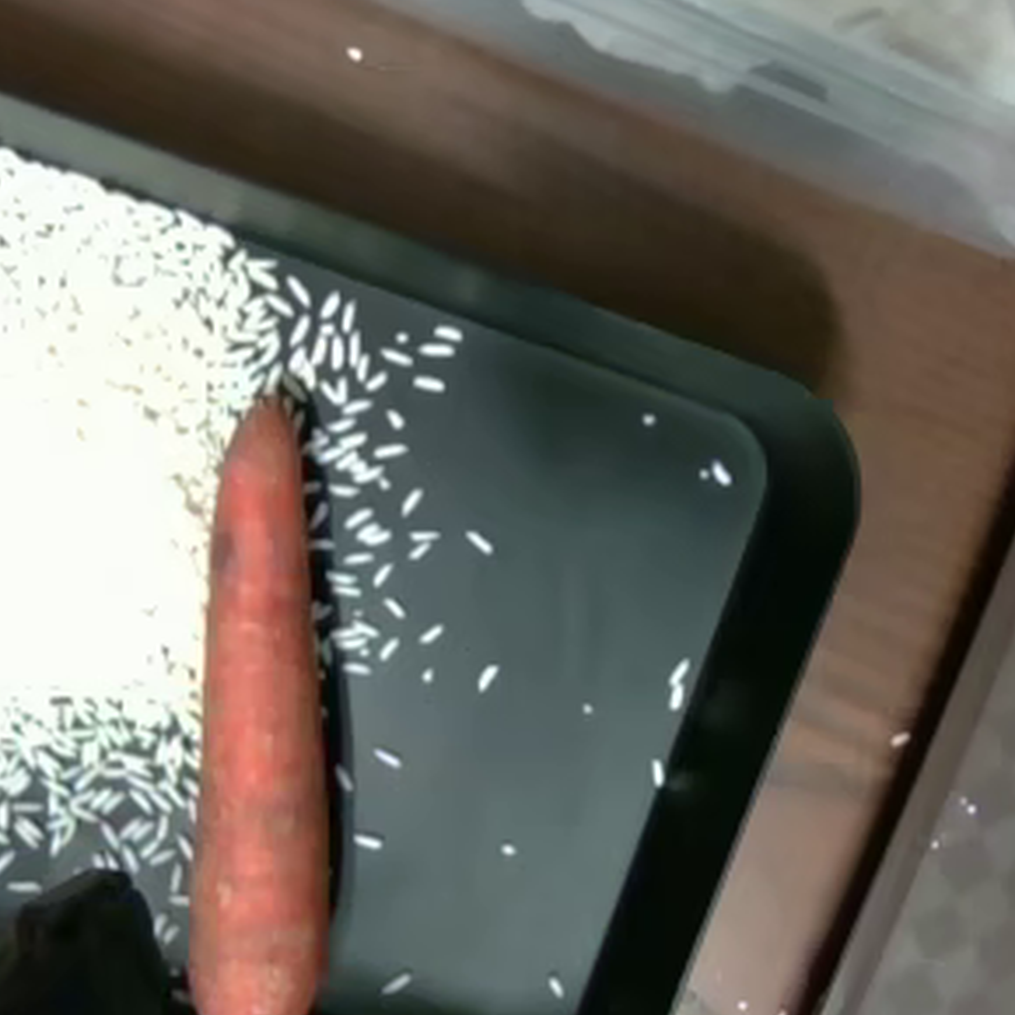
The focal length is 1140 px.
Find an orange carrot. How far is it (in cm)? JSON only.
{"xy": [264, 810], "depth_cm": 22.8}
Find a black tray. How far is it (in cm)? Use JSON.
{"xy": [652, 575], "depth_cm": 25.5}
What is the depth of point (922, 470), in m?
0.26
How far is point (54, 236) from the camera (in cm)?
23.2
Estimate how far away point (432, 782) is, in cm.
25.5
